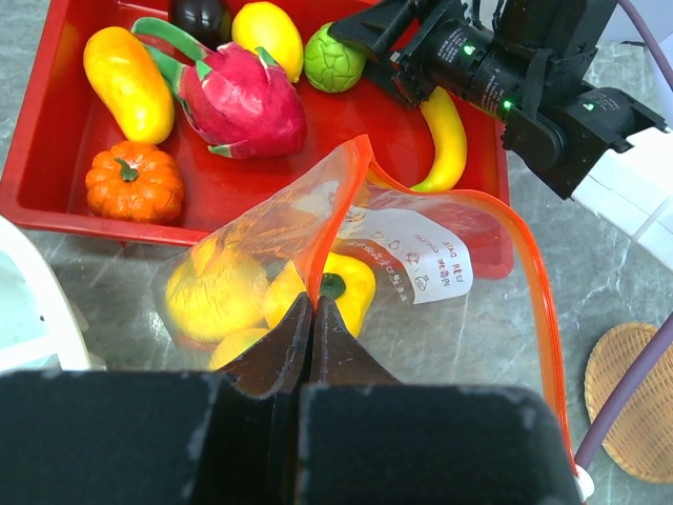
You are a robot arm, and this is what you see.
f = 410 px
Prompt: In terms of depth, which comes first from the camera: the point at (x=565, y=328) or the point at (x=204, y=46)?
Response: point at (x=204, y=46)

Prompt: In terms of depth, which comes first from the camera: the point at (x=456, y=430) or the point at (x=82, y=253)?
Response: point at (x=456, y=430)

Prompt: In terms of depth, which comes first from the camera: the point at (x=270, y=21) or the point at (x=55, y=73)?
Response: point at (x=55, y=73)

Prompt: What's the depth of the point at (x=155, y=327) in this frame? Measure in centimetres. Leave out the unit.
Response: 37.4

